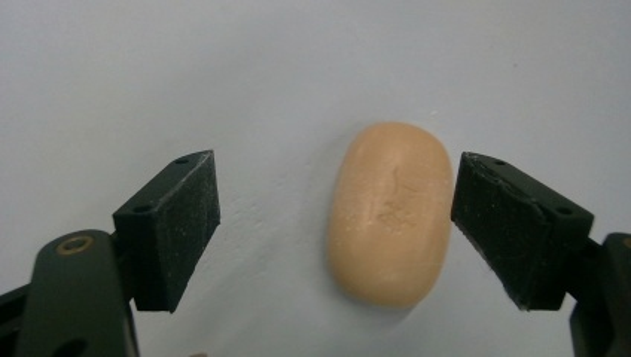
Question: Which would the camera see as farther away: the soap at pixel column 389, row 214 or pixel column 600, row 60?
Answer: Pixel column 600, row 60.

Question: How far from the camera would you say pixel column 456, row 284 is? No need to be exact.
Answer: Roughly 17 cm.

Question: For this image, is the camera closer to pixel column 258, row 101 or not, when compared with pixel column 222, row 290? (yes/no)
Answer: No.

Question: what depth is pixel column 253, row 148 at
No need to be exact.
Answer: Roughly 18 cm.

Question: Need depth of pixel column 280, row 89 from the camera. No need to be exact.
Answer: Roughly 19 cm.

